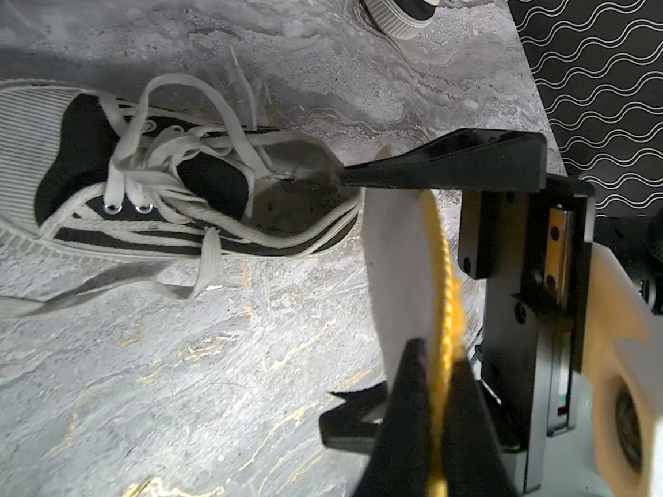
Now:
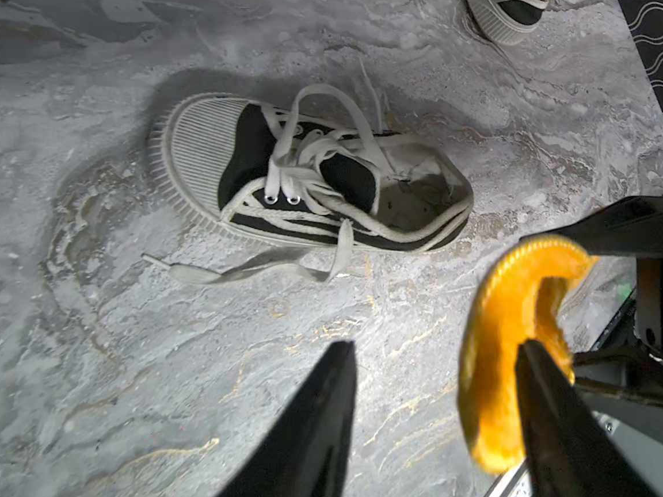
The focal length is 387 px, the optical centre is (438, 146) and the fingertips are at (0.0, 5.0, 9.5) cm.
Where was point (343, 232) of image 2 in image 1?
[208, 242]
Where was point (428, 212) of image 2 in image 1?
[314, 212]
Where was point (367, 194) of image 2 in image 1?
[239, 198]
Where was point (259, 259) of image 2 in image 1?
[101, 279]
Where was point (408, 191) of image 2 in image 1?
[292, 191]
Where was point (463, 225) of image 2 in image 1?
[352, 223]
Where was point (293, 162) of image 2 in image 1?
[141, 164]
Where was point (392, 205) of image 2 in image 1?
[273, 206]
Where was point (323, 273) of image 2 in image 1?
[186, 289]
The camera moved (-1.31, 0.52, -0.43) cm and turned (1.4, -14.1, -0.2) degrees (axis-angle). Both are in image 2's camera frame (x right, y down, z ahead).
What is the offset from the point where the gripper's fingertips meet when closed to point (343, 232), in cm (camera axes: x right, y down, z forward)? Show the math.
Match in image 1: (208, 242)
Lens distortion: small
Without the rotation = (208, 242) rotated by (-1.4, 14.1, 0.2) degrees = (321, 241)
Disparity in x = 321 − 343 = -22 px
Pixels from centre = 321 − 438 = -117 px
Depth = (focal length × move right − pixels from centre × move ahead) ÷ disparity = (387 × (-1.31) − (-117) × (-0.43)) ÷ (-22) = (-506.97 − 50.31) ÷ (-22) = -557.28 ÷ (-22) = 25.3 cm
Right of the camera ≈ -6.2 cm
Down from the camera ≈ 5.3 cm
From the fingertips = (right, down, depth) − fingertips = (-6.2, 5.3, 25.3) − (0.0, 5.0, 9.5) = (-6.2, 0.3, 15.8) cm
If I closed now, would that point be between the fingertips? no
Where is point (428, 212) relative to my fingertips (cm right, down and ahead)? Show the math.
Match in image 1: (314, 212)
Lens distortion: small
Without the rotation = (314, 212) rotated by (-1.4, 14.1, 0.2) degrees = (413, 218)
Disparity in x = 413 − 428 = -15 px
Pixels from centre = 413 − 438 = -25 px
Depth = (focal length × move right − pixels from centre × move ahead) ÷ disparity = (387 × (-1.31) − (-25) × (-0.43)) ÷ (-15) = (-506.97 − 10.75) ÷ (-15) = -517.72 ÷ (-15) = 34.5 cm
Right of the camera ≈ -0.9 cm
Down from the camera ≈ 5.6 cm
From the fingertips = (right, down, depth) − fingertips = (-0.9, 5.6, 34.5) − (0.0, 5.0, 9.5) = (-0.9, 0.6, 25.0) cm
If I closed now, would that point be between the fingertips? no
